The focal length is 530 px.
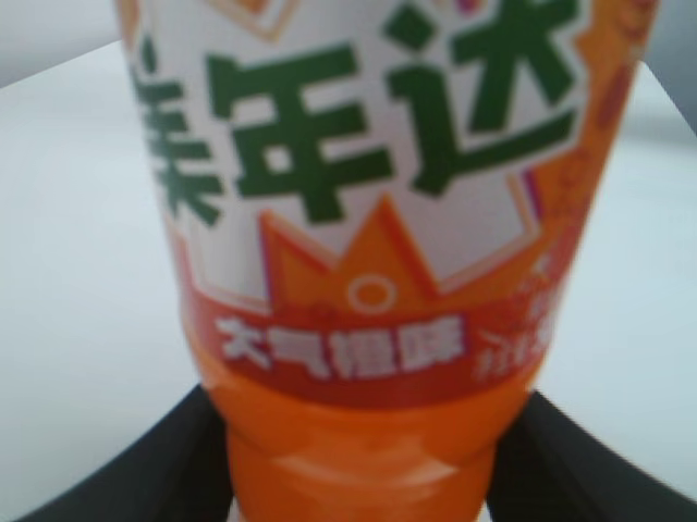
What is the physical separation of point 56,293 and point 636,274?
0.232 meters

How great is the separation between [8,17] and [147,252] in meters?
0.305

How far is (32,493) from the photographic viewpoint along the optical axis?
14.3 centimetres

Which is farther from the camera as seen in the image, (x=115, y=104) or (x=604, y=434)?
(x=115, y=104)

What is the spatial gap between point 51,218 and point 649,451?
25.3cm

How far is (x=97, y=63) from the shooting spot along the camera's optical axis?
1.350ft

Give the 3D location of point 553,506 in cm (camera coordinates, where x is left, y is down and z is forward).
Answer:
(-3.0, 3.8, 7.8)

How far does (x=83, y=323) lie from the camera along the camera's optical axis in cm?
19.5

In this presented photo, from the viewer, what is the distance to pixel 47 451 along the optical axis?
0.502ft

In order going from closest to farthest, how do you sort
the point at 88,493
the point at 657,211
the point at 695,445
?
the point at 88,493, the point at 695,445, the point at 657,211

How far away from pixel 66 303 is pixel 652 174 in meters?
0.288

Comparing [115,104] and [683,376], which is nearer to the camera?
[683,376]

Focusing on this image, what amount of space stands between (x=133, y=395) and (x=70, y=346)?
0.035 m

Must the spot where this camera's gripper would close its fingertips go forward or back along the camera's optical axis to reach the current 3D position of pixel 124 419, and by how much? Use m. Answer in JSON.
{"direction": "forward", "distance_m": 0.043}

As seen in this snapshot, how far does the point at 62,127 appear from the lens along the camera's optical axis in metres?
0.325

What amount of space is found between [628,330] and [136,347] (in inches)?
6.93

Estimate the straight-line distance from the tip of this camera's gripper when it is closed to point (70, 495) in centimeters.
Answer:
6.2

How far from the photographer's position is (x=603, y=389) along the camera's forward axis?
175 millimetres

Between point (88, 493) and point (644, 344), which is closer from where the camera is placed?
point (88, 493)

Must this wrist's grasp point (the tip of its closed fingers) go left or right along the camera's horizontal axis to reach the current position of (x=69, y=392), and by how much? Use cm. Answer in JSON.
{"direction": "left", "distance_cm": 9.1}

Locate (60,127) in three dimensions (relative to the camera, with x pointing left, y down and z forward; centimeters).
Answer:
(17.3, -7.0, 32.5)

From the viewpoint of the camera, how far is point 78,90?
36.9 centimetres

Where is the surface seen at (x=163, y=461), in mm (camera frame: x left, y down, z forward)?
(27, 32, 80)

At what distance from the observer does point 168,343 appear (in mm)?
187

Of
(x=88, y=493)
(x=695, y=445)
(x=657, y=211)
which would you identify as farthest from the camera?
(x=657, y=211)

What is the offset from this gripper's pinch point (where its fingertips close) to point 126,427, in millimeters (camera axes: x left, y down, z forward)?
(68, 19, 40)

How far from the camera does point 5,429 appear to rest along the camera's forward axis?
15.9 centimetres
